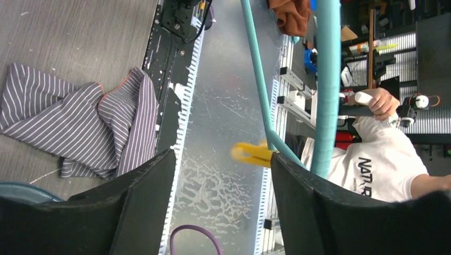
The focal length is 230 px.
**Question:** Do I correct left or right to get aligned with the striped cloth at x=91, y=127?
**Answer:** Left.

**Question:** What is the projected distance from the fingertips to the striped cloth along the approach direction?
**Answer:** 0.141 m.

